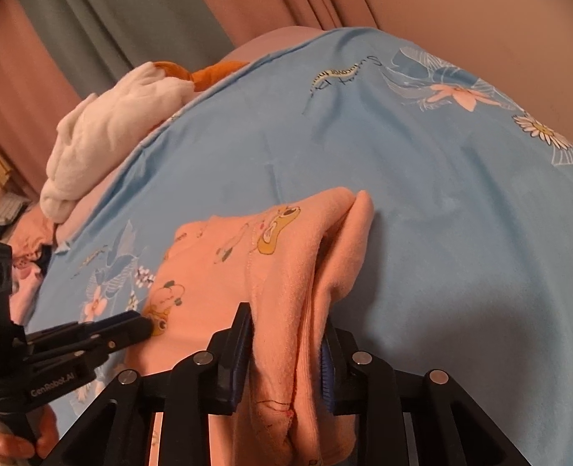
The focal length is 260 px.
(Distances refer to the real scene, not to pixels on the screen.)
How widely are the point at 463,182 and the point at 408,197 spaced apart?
46 millimetres

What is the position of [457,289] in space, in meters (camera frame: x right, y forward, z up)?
(0.094, 0.116, -0.030)

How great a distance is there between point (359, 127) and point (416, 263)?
0.179 meters

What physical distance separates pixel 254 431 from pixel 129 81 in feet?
2.206

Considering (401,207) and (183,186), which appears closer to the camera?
(401,207)

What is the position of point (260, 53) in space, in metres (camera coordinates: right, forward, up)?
(-0.081, 0.656, 0.561)

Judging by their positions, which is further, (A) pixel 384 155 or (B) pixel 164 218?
(B) pixel 164 218

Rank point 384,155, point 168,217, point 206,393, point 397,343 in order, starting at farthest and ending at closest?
point 168,217
point 384,155
point 397,343
point 206,393

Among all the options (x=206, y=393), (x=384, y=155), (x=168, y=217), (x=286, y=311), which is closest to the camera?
(x=206, y=393)

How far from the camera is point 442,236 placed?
140 millimetres

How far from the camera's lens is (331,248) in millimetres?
113

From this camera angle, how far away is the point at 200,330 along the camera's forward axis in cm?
13.6

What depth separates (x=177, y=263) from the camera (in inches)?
8.16

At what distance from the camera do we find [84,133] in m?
0.429

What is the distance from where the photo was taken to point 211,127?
41.4 cm

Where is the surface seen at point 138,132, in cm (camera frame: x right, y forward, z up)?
(-34.2, 49.2, 23.8)

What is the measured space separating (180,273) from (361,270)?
0.454 feet

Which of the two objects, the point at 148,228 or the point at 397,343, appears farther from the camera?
the point at 148,228

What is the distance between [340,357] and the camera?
77 mm

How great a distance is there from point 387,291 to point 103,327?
20.5 cm

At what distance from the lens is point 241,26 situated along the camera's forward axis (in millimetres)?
874

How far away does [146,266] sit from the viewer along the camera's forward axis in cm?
28.6

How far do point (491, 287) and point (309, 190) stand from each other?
0.552ft
